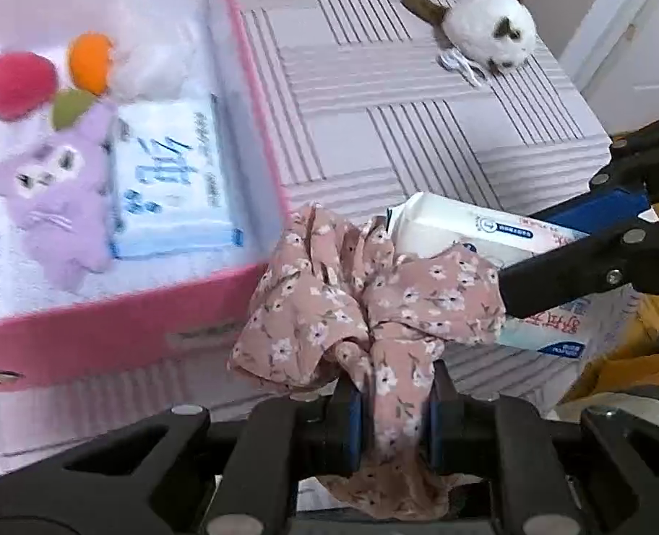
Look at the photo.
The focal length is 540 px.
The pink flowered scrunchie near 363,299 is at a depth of 6 inches.
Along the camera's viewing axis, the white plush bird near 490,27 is 16 inches out.
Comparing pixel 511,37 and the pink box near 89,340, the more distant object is pixel 511,37.
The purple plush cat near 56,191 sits 12 inches from the camera.
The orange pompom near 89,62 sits 14 inches from the camera.
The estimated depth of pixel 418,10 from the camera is 19 inches.
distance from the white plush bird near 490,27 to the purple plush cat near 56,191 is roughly 14 inches
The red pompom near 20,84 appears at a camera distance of 13 inches.
